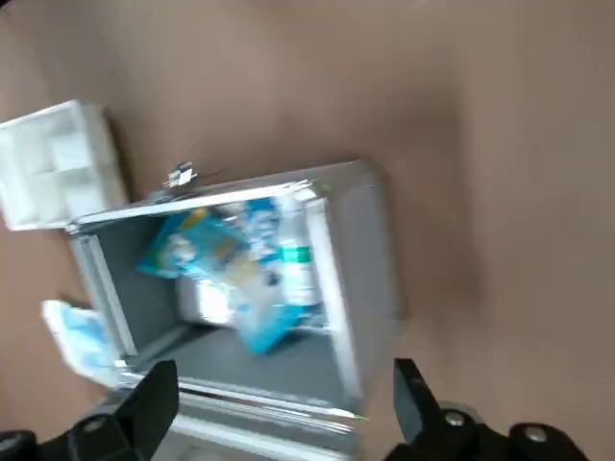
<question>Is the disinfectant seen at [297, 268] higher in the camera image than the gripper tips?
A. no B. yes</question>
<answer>B.</answer>
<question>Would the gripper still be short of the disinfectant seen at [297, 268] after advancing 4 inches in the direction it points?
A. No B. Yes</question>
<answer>B.</answer>
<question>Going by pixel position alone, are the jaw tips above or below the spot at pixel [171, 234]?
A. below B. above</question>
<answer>A.</answer>
